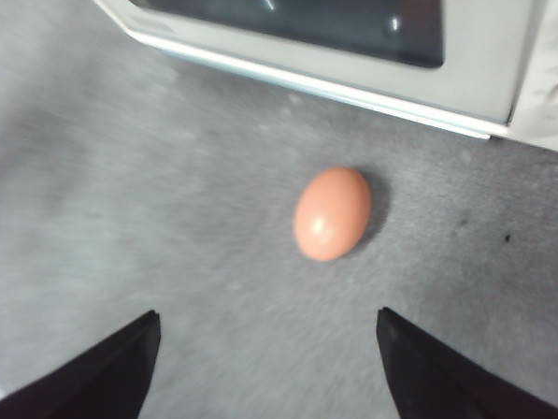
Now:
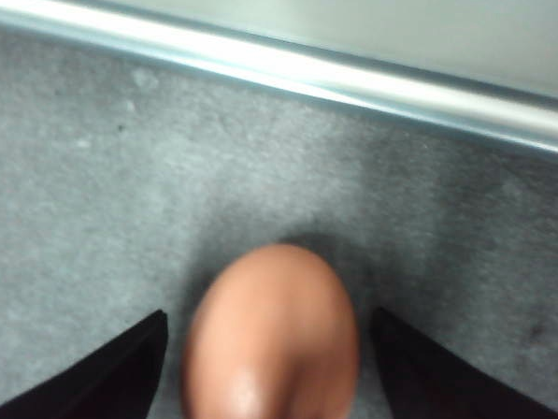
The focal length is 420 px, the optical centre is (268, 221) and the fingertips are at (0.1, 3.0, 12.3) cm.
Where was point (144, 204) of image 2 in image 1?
[287, 155]
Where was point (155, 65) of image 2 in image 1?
[302, 93]
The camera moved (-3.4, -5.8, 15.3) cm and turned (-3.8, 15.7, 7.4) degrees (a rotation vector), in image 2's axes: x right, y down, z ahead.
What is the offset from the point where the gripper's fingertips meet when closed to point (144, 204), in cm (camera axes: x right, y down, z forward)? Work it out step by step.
In image 1: (287, 155)
Lens distortion: small
With the camera's turn undone = (287, 155) rotated by (3.8, -15.7, -7.4) degrees = (159, 129)
Parallax in y = 129 - 204 = -75 px
Pixels from centre = 129 - 221 = -92 px
Depth = (focal length × move down - pixels from centre × move ahead) / parallax = (420 × (-5.8) - (-92) × 15.3) / (-75) = (-2436 - (-1407.6)) / (-75) = -1028.4 / (-75) = 13.7 cm
Right of the camera = (x - centre x) × depth / focal length = (144 - 268) × 13.7 / 420 = -4.0 cm
Down from the camera = (y - centre y) × depth / focal length = (204 - 221) × 13.7 / 420 = -0.6 cm
Offset = (right, down, depth) - fingertips = (-4.0, -0.6, 13.7) - (0.1, 3.0, 12.3) = (-4.1, -3.6, 1.4) cm
Would closing now pinch that exact spot? no
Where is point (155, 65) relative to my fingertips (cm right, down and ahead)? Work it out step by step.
In image 1: (302, 93)
Lens distortion: small, but the point shifts too little to triangulate reliably
Depth ≈ 14.2 cm
Right of the camera = (x - centre x) × depth / focal length = (155 - 268) × 14.2 / 420 = -3.8 cm
Down from the camera = (y - centre y) × depth / focal length = (65 - 221) × 14.2 / 420 = -5.3 cm
Offset = (right, down, depth) - fingertips = (-3.8, -5.3, 14.2) - (0.1, 3.0, 12.3) = (-3.9, -8.3, 1.9) cm
Would closing now pinch that exact spot? no
